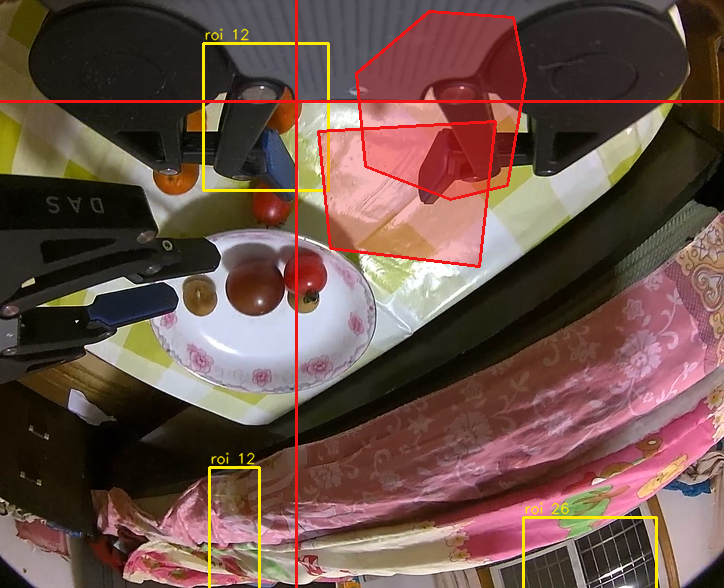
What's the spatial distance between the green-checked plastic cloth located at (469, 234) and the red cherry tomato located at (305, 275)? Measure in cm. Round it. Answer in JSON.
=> {"answer_cm": 14}
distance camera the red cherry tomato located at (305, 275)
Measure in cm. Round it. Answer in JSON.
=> {"answer_cm": 23}
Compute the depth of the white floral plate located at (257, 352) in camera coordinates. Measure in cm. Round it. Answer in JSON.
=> {"answer_cm": 30}
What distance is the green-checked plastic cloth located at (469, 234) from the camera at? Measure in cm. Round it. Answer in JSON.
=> {"answer_cm": 26}
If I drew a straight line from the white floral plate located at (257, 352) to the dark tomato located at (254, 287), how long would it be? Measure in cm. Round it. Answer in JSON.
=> {"answer_cm": 11}
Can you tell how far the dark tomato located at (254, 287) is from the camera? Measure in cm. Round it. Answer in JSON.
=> {"answer_cm": 22}
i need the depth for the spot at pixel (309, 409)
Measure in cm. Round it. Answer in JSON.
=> {"answer_cm": 37}
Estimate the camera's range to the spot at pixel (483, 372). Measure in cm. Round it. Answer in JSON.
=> {"answer_cm": 27}
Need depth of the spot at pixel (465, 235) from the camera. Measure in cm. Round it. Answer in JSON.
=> {"answer_cm": 26}
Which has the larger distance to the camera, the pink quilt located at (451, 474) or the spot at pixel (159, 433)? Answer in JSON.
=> {"answer": "spot at pixel (159, 433)"}
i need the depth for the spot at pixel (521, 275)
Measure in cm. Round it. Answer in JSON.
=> {"answer_cm": 28}
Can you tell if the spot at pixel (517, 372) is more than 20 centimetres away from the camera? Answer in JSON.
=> {"answer": true}
